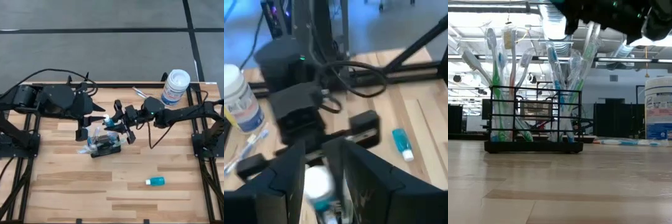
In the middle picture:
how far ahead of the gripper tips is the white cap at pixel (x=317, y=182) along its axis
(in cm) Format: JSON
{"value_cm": 7.6}
